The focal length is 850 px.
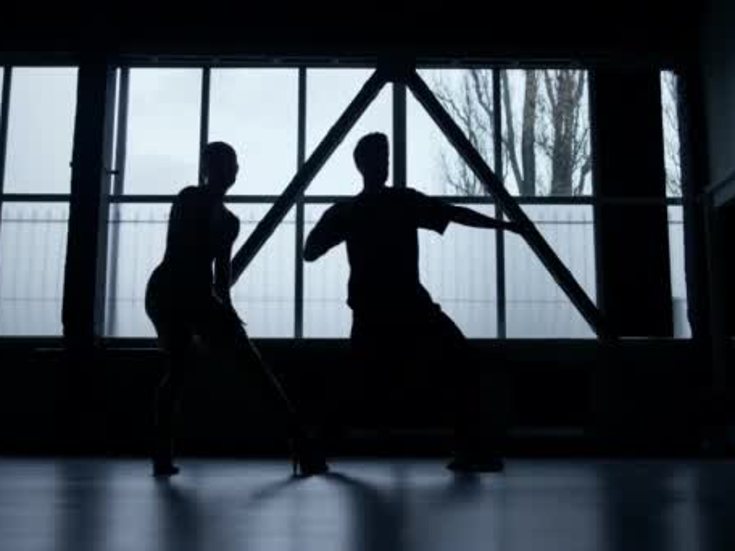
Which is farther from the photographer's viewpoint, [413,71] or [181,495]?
[413,71]

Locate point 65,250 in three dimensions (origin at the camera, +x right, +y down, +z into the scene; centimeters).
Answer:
(-212, -18, 601)

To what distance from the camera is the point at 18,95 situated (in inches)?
245

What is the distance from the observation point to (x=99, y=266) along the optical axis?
19.3 ft

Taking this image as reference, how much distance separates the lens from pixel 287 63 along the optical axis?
613 centimetres

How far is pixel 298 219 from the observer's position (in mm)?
6015

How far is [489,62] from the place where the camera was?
6.01 m

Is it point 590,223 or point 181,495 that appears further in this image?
point 590,223

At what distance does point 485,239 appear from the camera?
6019 millimetres

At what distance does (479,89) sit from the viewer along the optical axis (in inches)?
253

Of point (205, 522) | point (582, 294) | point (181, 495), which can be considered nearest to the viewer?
point (205, 522)

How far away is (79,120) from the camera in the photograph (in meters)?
5.95

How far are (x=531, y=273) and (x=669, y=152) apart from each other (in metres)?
1.59

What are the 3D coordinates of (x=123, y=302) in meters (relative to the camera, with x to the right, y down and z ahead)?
(-1.71, 0.19, 6.01)

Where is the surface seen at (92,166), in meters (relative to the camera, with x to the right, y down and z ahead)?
(-1.88, -0.75, 5.87)

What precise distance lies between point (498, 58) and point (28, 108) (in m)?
3.41

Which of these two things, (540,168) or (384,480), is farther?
(540,168)

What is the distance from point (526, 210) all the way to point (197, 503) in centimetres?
462

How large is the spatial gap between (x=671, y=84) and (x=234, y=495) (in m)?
5.51

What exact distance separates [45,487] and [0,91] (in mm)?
4629

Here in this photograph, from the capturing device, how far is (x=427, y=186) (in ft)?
20.2

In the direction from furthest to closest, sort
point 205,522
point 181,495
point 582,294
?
1. point 582,294
2. point 181,495
3. point 205,522

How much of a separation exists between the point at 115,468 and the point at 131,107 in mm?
3383
